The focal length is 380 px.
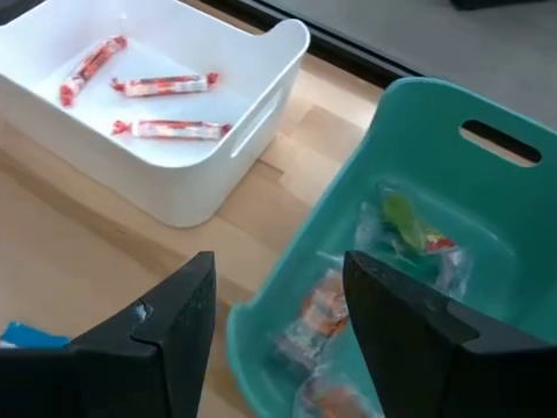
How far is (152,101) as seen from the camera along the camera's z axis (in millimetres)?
286

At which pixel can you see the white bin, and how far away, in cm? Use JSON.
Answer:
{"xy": [175, 151], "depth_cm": 26.5}

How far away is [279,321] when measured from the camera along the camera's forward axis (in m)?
0.212

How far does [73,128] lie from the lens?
187 mm

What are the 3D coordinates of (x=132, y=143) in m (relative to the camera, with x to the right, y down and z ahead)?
(-0.104, -0.047, 0.263)

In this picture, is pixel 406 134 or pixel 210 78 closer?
pixel 406 134

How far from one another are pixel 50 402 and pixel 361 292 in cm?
7.5

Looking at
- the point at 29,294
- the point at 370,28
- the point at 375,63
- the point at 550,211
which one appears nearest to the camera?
the point at 29,294

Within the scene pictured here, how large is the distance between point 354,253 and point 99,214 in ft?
0.628

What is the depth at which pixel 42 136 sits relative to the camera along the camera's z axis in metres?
0.237

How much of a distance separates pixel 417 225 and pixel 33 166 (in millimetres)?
257

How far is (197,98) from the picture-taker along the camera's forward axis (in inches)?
11.51

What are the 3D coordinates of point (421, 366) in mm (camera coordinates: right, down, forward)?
(26, 29, 71)

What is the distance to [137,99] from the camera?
0.285m

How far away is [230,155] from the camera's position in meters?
0.203

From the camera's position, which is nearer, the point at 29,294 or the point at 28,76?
the point at 29,294

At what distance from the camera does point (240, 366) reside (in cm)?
13.5

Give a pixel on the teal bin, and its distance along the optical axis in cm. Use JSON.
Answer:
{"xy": [465, 232], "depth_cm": 26.3}
